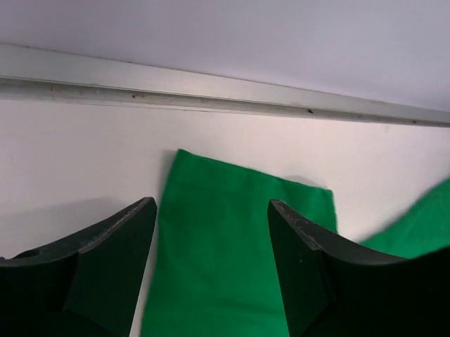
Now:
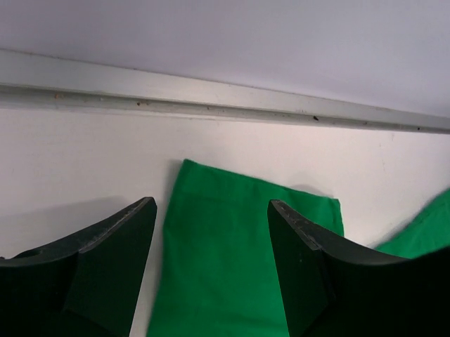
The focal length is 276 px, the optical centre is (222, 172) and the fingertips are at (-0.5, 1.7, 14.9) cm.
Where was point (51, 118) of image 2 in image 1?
[48, 109]
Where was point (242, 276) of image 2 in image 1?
[235, 263]
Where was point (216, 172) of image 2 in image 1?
[209, 162]
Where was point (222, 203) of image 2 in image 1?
[215, 192]
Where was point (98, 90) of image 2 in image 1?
[93, 83]
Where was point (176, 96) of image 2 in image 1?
[171, 89]
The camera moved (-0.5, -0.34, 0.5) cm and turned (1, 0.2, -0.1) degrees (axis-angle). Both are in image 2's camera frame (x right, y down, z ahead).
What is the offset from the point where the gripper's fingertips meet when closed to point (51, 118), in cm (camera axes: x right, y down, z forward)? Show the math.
Same point in image 1: (48, 109)
Lens distortion: small
Corrected for the turn = (48, 109) rotated by (-1, -0.2, 0.1) degrees = (47, 114)
Shift in x = 47 - 51 = -4 px, too small to triangulate
Depth: about 14.5 cm
Right of the camera = (x - centre x) * depth / focal length = (51 - 222) * 14.5 / 276 = -9.0 cm
Down from the camera = (y - centre y) * depth / focal length = (118 - 172) * 14.5 / 276 = -2.8 cm
From the fingertips = (right, down, depth) - fingertips = (-9.0, -2.8, 14.5) - (-0.5, 1.7, 14.9) = (-8.5, -4.5, -0.4) cm
Would closing now pinch that exact spot? no
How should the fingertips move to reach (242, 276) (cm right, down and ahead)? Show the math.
Same point in image 1: (235, 263)
Lens distortion: small
Corrected for the turn = (235, 263) rotated by (-1, -0.2, 0.1) degrees = (234, 268)
Shift in x = 234 - 242 = -8 px, too small to triangulate
Depth: about 19.0 cm
Right of the camera = (x - centre x) * depth / focal length = (242 - 222) * 19.0 / 276 = 1.4 cm
Down from the camera = (y - centre y) * depth / focal length = (276 - 172) * 19.0 / 276 = 7.2 cm
From the fingertips = (right, down, depth) - fingertips = (1.4, 7.2, 19.0) - (-0.5, 1.7, 14.9) = (1.9, 5.5, 4.1) cm
Would closing now pinch that exact spot? no
